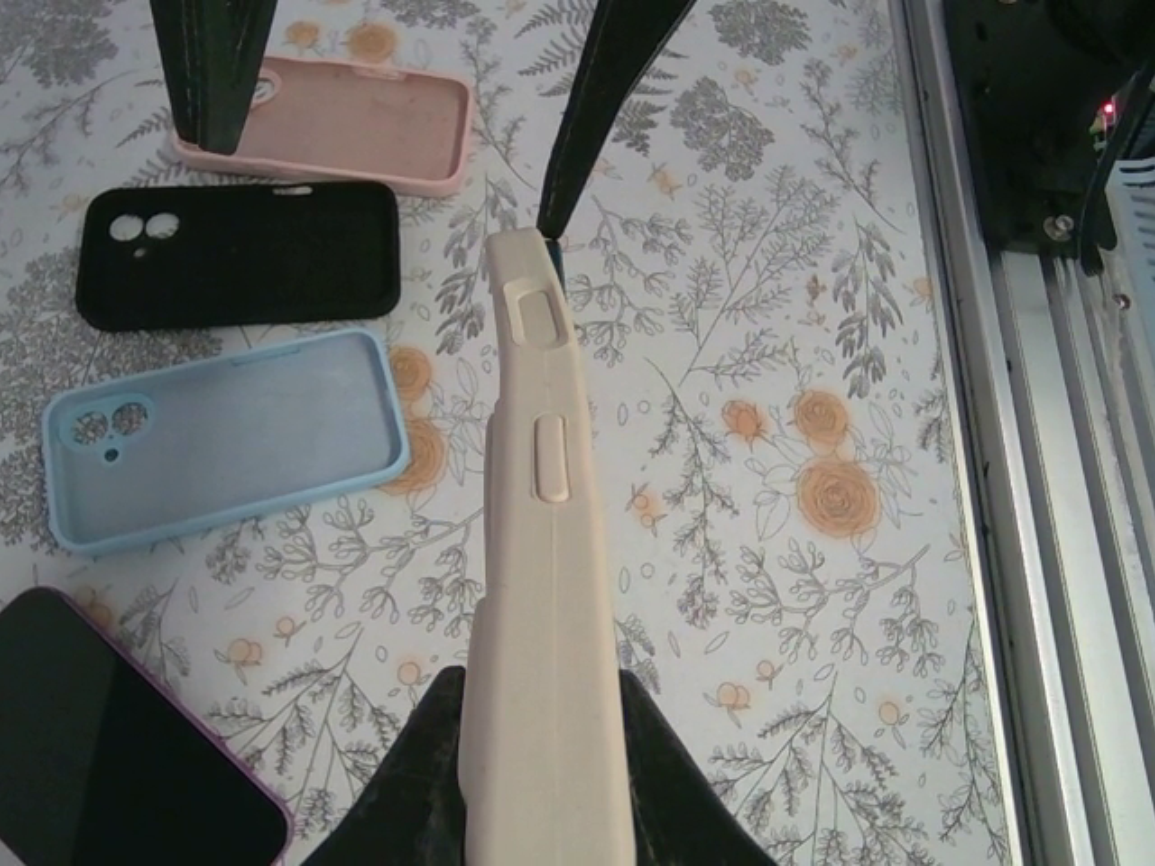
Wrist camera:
In the picture, would the beige phone case at pixel (x=544, y=735) be moved right or left to get to the light blue case at pixel (x=192, y=446)?
Answer:
Left
If the gripper picked up the light blue case at pixel (x=192, y=446), would it bring it closer to the camera or farther from the camera to place it at the beige phone case at pixel (x=544, y=735)?
Answer:
Closer
For reaching the light blue case at pixel (x=192, y=446), does the beige phone case at pixel (x=544, y=735) go up or down in the picture?
Answer:
Up
